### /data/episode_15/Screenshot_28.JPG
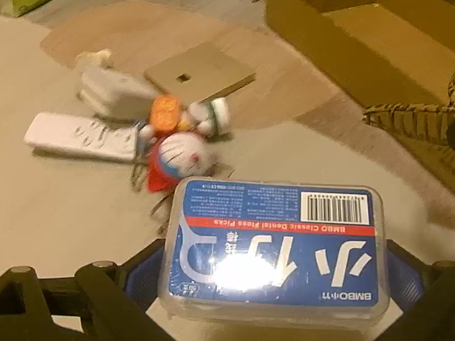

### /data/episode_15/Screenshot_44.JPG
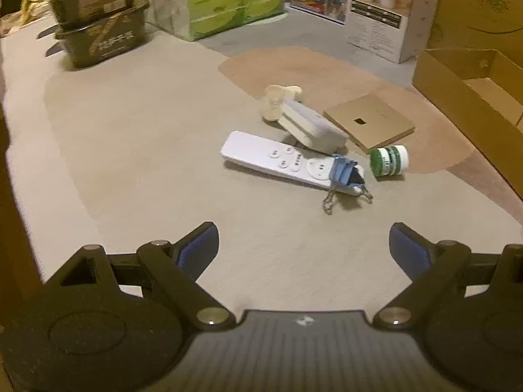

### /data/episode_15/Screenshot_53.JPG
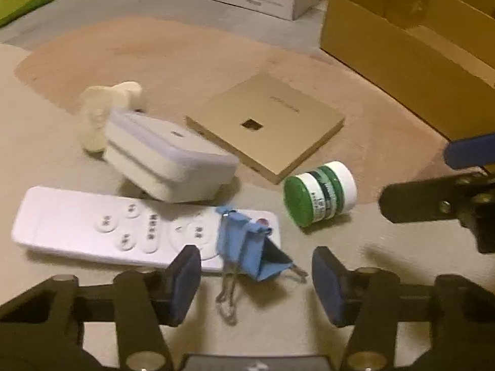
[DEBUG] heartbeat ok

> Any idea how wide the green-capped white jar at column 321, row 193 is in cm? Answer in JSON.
{"estimate_cm": 4.2}
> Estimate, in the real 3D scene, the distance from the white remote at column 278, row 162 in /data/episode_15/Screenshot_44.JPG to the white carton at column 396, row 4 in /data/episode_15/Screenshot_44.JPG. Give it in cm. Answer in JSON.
{"estimate_cm": 36.4}
